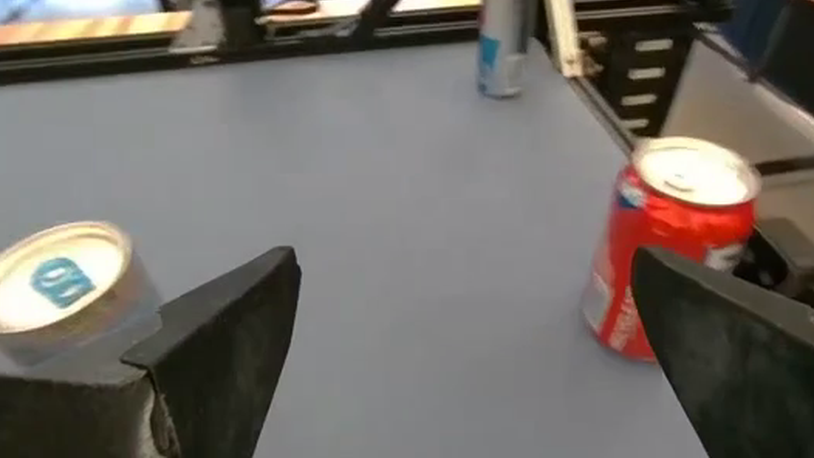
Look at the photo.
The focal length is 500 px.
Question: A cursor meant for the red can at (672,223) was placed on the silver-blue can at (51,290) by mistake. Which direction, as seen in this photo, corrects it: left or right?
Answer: right

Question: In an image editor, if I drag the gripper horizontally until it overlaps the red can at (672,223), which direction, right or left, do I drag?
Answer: right

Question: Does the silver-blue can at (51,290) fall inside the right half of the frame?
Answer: no

